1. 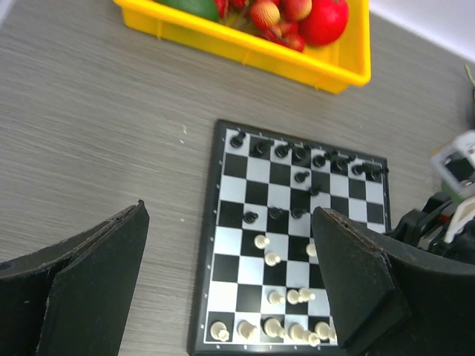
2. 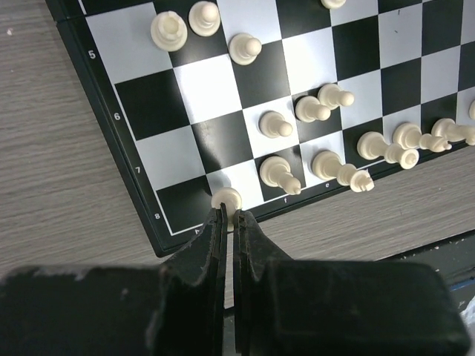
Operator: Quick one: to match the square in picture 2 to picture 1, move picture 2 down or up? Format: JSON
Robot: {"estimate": "down"}
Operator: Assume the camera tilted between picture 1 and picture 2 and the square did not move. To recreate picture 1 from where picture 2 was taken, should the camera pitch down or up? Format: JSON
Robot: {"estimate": "up"}
